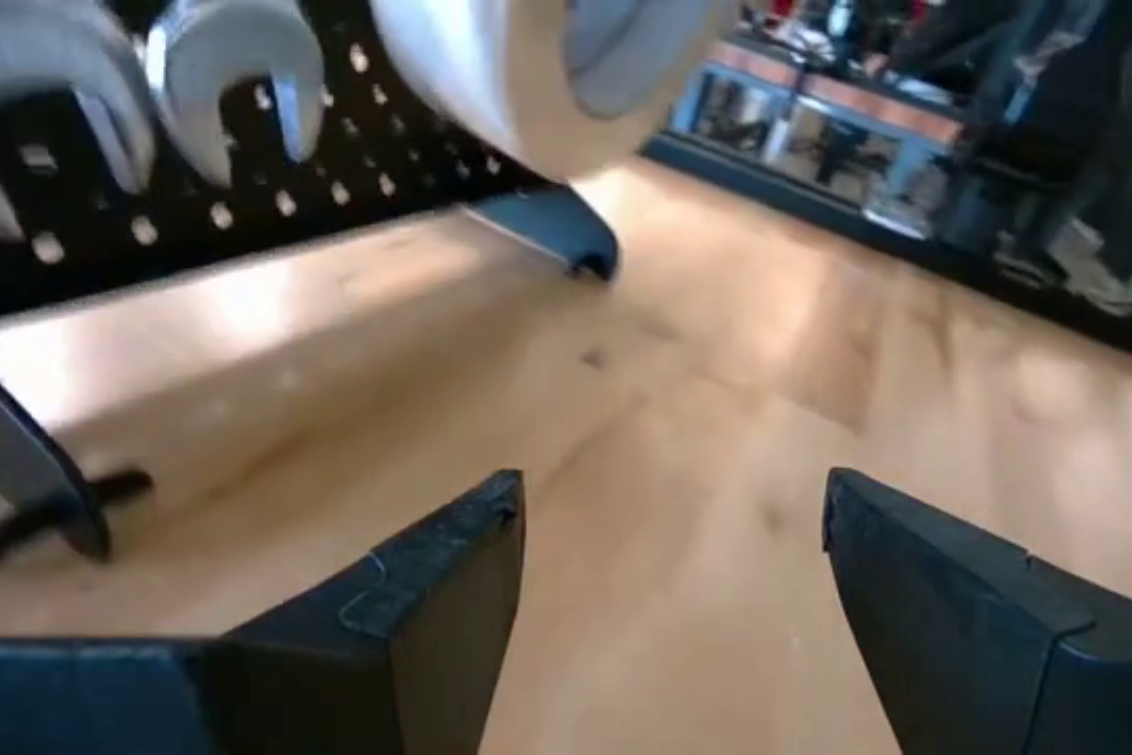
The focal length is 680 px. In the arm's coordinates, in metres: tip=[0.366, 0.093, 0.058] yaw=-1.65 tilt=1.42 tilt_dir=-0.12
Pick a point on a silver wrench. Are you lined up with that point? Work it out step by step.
Silver wrench: pixel (28, 45)
Where the gripper would land if lowered vertically: (581, 753)
Error right in the image ≈ -0.153 m
Error up in the image ≈ 0.076 m
Image right, in the arm's axes = (cos(yaw), sin(yaw)) = (cos(-1.65), sin(-1.65)) = (-0.079, -0.997)
Image up, in the arm's axes = (-sin(yaw), cos(yaw)) = (0.997, -0.079)
Move = error right × image right + error up × image up = -0.153 × (-0.079, -0.997) + 0.076 × (0.997, -0.079) = (0.088, 0.147) m
New position = tip + move = (0.366, 0.093) + (0.088, 0.147) = (0.454, 0.240) m
Length of the move = √(0.088² + 0.147²) = 0.171 m
Lined up (within 0.02 m)? 0.171 ≥ 0.02, so no
